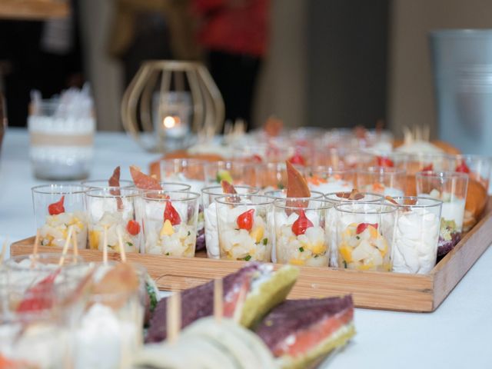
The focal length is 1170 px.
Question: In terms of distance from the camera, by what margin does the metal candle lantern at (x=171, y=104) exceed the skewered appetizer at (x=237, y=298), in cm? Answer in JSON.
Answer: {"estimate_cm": 111.4}

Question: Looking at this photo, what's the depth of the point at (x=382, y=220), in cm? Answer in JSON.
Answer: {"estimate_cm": 97.2}

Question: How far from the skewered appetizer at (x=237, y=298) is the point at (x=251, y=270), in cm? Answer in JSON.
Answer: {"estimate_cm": 3.6}

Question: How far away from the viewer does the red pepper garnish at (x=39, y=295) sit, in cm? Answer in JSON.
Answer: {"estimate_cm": 73.7}

